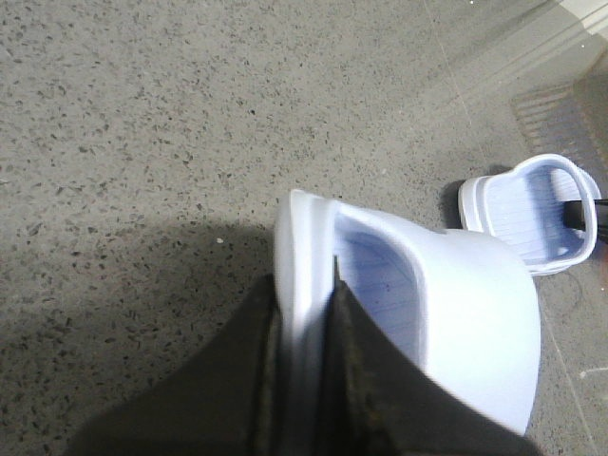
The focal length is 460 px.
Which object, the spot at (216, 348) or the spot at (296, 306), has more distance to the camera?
the spot at (296, 306)
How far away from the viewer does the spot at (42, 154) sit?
around 18.0 centimeters
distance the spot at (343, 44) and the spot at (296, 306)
around 28.2 centimeters
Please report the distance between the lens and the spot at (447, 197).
around 36.4 centimeters
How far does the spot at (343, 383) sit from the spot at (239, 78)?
around 21.6 centimeters
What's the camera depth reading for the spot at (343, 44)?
around 35.0 centimeters
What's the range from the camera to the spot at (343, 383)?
around 8.1 centimeters
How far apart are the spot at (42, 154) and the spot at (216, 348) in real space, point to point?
around 13.6 centimeters
